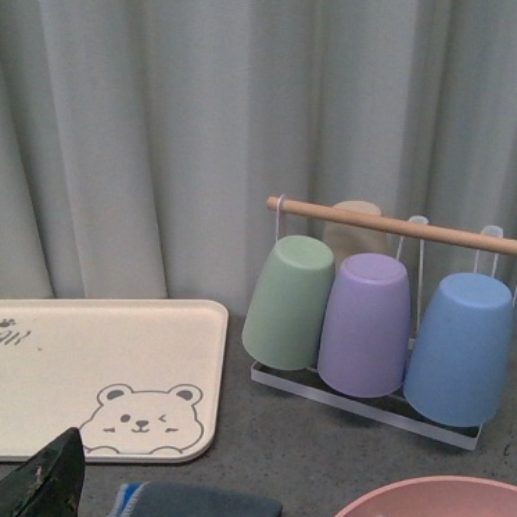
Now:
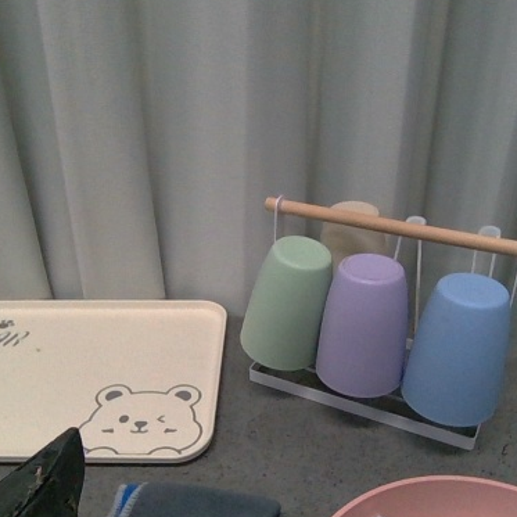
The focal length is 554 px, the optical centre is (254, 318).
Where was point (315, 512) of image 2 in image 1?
[316, 512]
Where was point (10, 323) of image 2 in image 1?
[11, 322]
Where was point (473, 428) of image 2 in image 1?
[475, 429]
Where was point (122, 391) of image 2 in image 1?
[124, 390]
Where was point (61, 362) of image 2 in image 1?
[62, 361]
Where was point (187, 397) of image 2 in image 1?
[189, 396]
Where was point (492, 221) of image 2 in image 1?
[494, 221]
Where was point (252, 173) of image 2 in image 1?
[254, 173]
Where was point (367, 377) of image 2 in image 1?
[369, 377]
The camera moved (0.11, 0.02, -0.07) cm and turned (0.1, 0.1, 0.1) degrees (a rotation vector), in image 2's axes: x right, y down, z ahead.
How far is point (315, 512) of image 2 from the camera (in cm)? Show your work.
Same point in image 1: (316, 512)
Lens distortion: small
With the camera's turn undone = (316, 512) rotated by (-0.1, -0.1, -0.1) degrees = (315, 513)
Disparity in y = 513 - 512 = 1 px, too small to triangulate
Depth by eye ~ 43.2 cm
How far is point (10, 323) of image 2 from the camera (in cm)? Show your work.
Same point in image 1: (11, 322)
Lens distortion: small
With the camera's turn undone = (11, 322) rotated by (-0.1, -0.1, -0.1) degrees = (10, 323)
Disparity in x = 10 - 10 = 0 px, too small to triangulate
Depth by eye ~ 67.6 cm
